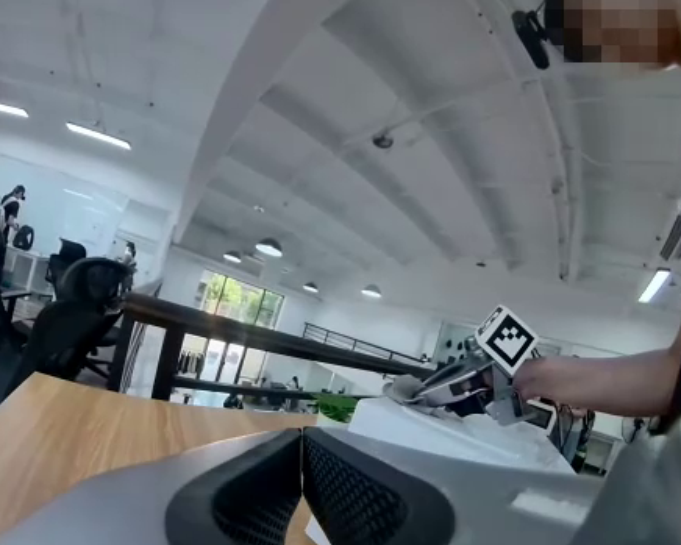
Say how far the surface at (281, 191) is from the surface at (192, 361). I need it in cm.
602.6 cm.

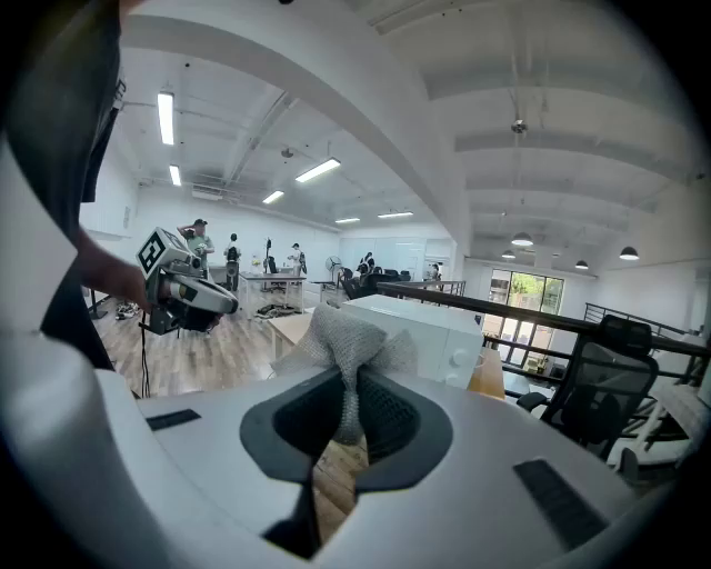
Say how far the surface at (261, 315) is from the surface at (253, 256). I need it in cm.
356.5 cm.

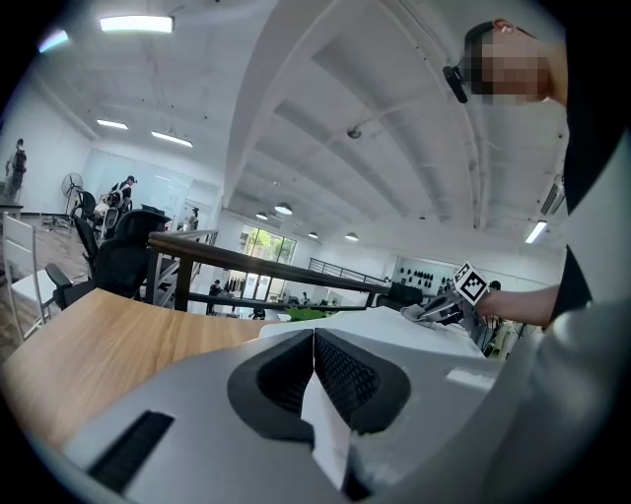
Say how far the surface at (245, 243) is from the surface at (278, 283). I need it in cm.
317.5 cm.

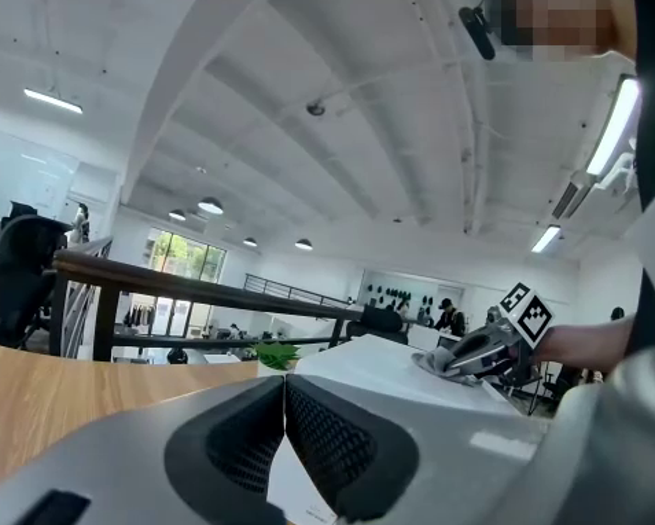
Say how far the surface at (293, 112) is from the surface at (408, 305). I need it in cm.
580.3 cm.

